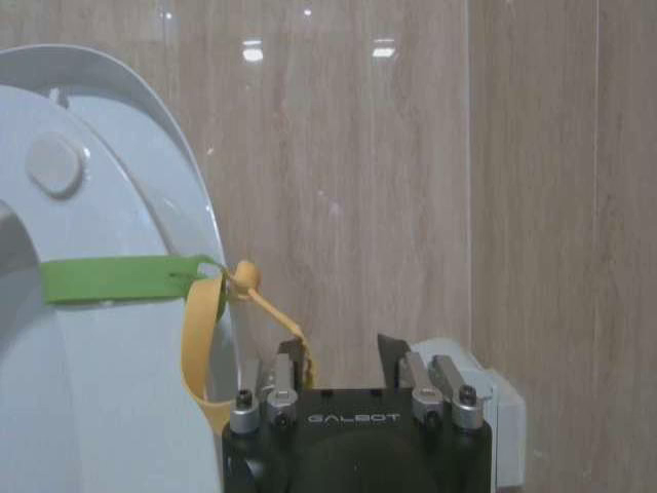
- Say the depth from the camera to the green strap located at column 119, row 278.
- 20.5 centimeters.
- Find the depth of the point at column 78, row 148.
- 24.0 centimeters.
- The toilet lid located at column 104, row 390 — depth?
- 19.9 centimeters.
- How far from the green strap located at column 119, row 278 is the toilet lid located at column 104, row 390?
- 5.1 centimeters.
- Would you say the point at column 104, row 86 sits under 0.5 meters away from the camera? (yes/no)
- Yes.
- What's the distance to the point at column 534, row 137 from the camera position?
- 40.8 centimeters.
